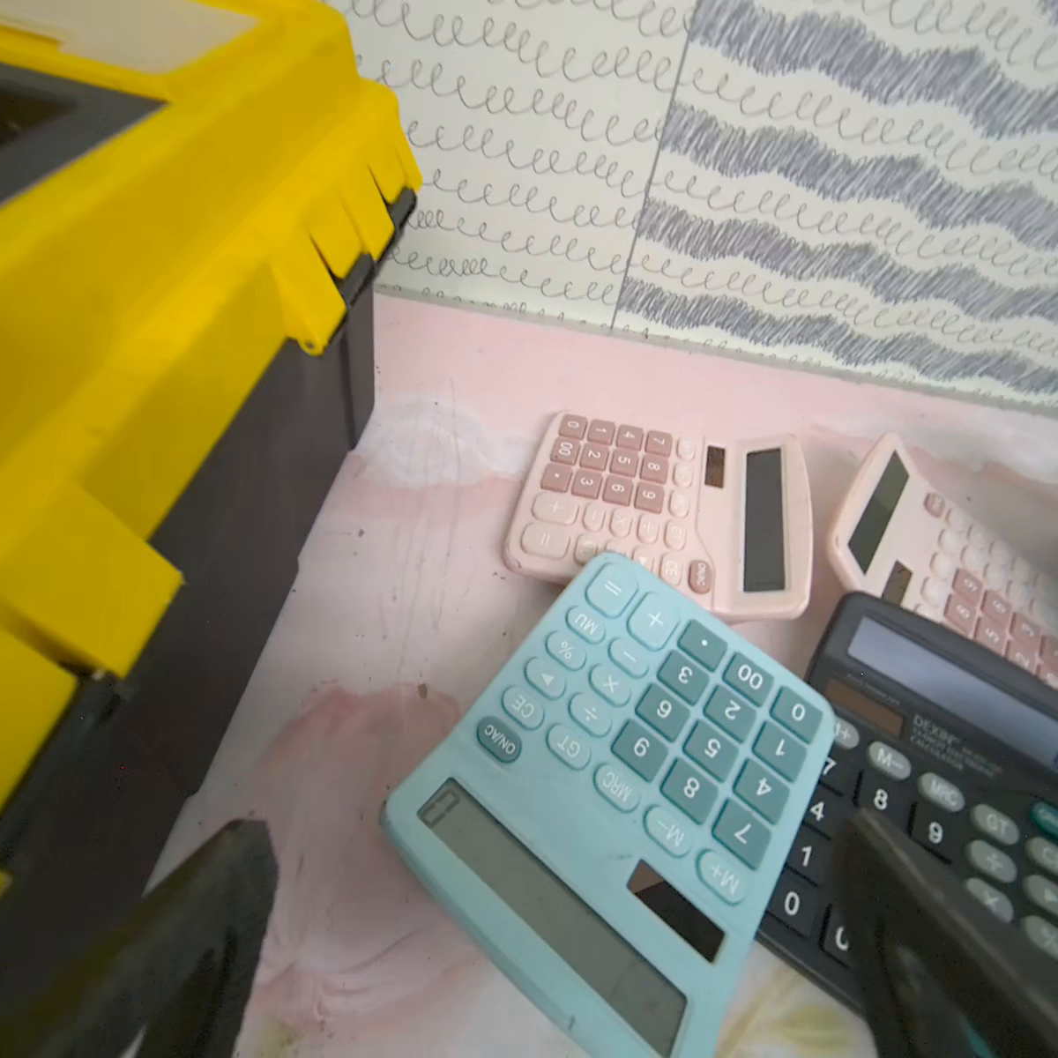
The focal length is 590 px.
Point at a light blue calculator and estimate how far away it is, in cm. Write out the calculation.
Location: (596, 821)
Edge pixels: (507, 975), (773, 661)
Apparent size = √((773 − 507)² + (975 − 661)²) = 412 px
Actual size ≈ 14.8 cm
Depth = focal length × actual size ÷ apparent size = 590 × 14.8 ÷ 412 = 21.2 cm
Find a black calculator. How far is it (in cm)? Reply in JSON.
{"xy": [966, 751], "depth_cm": 25.3}
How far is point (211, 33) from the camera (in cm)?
18.4
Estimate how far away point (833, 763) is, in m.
0.24
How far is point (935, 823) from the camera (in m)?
0.23
